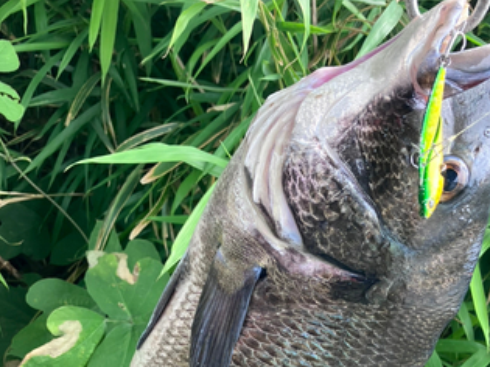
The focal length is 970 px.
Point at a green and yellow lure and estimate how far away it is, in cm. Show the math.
Position in the image: (431, 150)
Edge pixels: (427, 216), (441, 66)
Apparent size = sqrt((441 - 427)^2 + (216 - 66)^2) = 151 px
Real size: about 6.9 cm
Depth = focal length * real size / apparent size = 970 * 6.9 / 151 = 44.3 cm
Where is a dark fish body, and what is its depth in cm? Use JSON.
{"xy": [285, 327], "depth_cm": 53.0}
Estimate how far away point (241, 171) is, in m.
0.508
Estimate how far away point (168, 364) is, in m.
0.569
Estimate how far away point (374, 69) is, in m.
0.478
